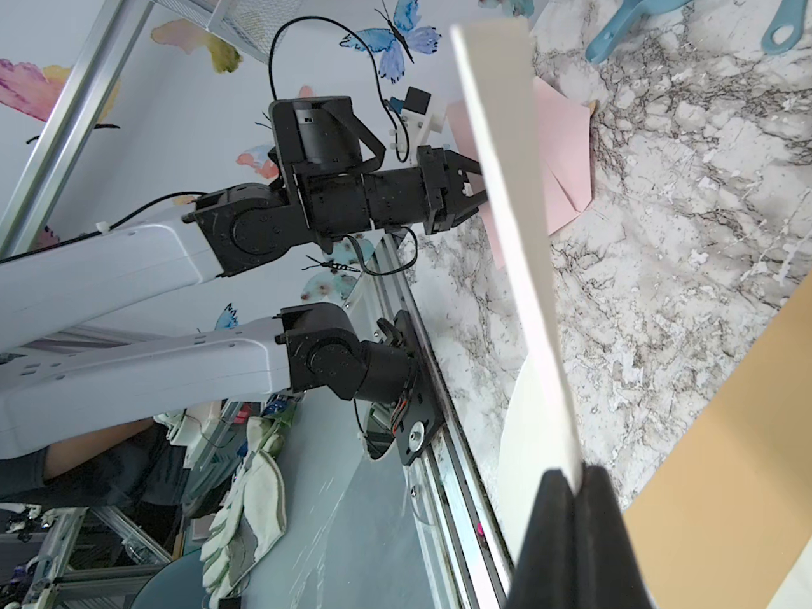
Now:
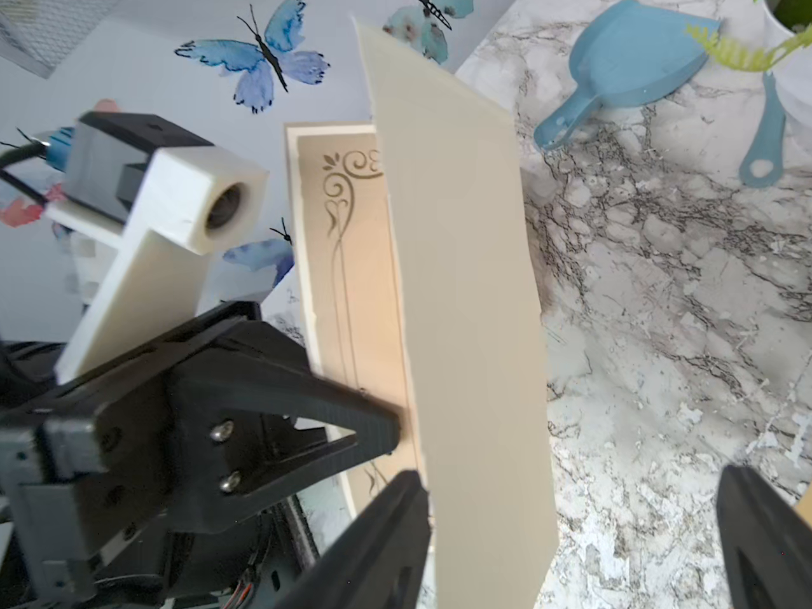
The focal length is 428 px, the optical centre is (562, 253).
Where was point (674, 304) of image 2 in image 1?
[694, 172]
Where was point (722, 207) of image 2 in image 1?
[743, 80]
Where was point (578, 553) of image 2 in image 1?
[608, 367]
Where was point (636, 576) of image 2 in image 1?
[647, 379]
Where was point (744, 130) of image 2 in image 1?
[772, 2]
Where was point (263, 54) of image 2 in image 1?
[394, 35]
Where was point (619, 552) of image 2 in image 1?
[636, 364]
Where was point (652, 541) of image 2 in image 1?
[660, 354]
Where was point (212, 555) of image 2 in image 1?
[381, 375]
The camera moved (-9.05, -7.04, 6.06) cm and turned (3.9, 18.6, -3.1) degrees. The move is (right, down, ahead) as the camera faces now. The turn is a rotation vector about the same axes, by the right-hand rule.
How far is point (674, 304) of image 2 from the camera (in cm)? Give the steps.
Same point in image 1: (694, 172)
Lens distortion: small
Without the rotation = (694, 172) rotated by (-3.9, -18.6, 3.1) degrees = (554, 208)
Disparity in x = 554 - 674 = -120 px
Pixels from centre = 554 - 562 = -8 px
Depth = (focal length · move right - pixels from centre · move ahead) / disparity = (428 · (-9.05) - (-8) · 6.06) / (-120) = (-3873.4 - (-48.48)) / (-120) = -3824.92 / (-120) = 31.9 cm
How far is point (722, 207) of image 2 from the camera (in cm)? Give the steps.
Same point in image 1: (743, 80)
Lens distortion: small, but non-square pixels can throw off triangulation
Depth ≈ 33.4 cm
